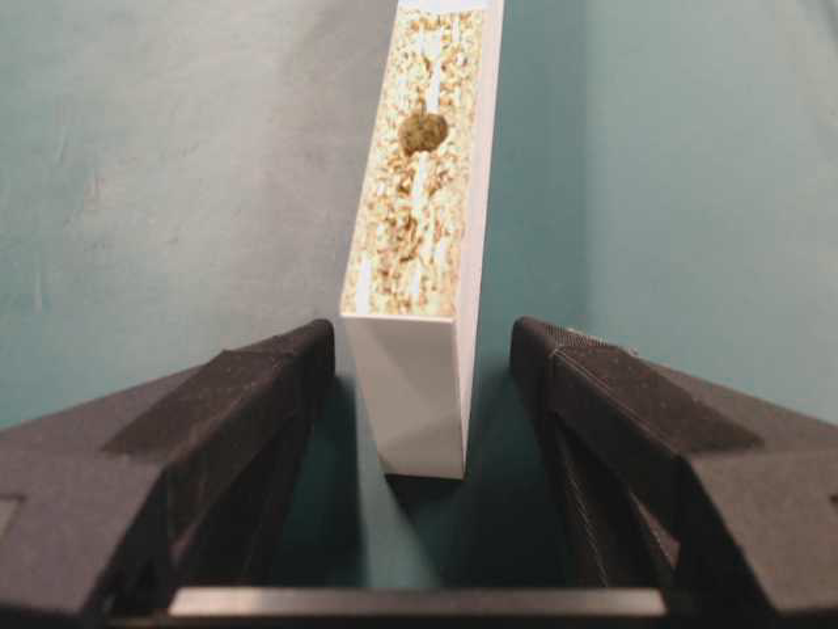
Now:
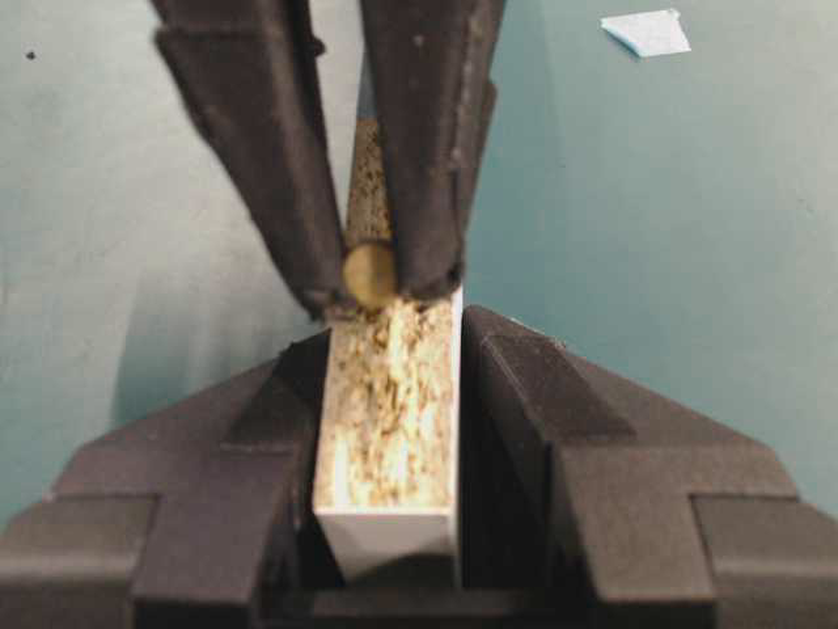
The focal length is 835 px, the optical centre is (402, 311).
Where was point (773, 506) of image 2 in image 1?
on the gripper
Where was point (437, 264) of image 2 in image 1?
moved
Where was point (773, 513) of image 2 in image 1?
on the gripper
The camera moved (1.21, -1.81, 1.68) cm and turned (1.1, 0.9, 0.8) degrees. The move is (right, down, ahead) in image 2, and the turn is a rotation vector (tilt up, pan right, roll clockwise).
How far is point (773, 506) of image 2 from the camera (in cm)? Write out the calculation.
Match in image 1: it moves with the camera, so can't triangulate
Estimated depth ≈ 7.2 cm
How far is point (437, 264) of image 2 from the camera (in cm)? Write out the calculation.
Match in image 1: it moved, so can't triangulate
Estimated depth ≈ 9.1 cm
